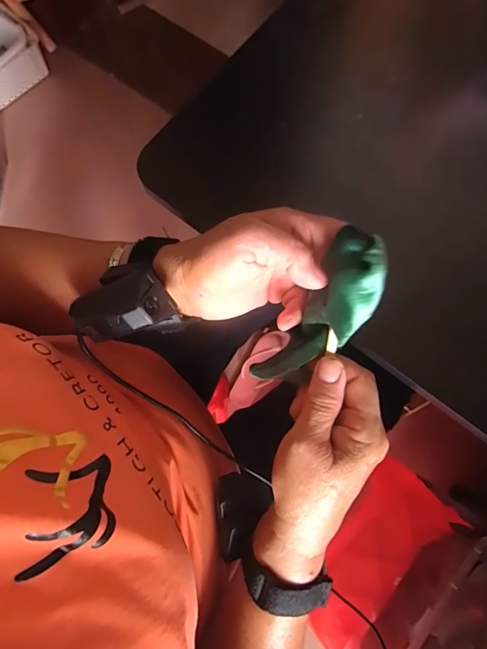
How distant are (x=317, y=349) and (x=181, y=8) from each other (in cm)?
166.7

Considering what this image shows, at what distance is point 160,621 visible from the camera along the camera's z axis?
19.8cm

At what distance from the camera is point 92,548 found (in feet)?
0.627

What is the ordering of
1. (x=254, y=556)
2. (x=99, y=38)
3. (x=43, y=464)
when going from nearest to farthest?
(x=43, y=464)
(x=254, y=556)
(x=99, y=38)

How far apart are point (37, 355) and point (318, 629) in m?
0.540

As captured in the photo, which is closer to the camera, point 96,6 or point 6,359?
point 6,359

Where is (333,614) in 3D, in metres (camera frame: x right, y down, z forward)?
(0.122, 0.394, 0.531)

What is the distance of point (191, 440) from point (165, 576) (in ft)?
0.435

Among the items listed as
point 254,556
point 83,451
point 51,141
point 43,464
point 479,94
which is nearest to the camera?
point 43,464

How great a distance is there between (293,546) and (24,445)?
17.3 cm

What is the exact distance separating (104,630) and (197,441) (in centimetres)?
17.1

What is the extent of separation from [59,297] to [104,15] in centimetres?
150.6

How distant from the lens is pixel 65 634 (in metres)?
0.169

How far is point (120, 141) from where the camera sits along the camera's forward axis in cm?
122.3

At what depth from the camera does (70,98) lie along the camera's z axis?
1228 mm

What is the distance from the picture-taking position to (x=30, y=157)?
120.2 cm

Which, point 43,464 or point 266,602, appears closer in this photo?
point 43,464

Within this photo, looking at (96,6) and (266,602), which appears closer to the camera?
(266,602)

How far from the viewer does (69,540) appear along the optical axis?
0.184 metres

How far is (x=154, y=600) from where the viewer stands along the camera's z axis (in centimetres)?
20.1

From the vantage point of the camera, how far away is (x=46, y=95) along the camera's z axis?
1226 millimetres

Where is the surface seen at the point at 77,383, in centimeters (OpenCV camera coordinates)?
(-10.6, 3.8, 25.0)

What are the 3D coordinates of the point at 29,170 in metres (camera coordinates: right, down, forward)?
(-0.654, -0.473, 1.198)
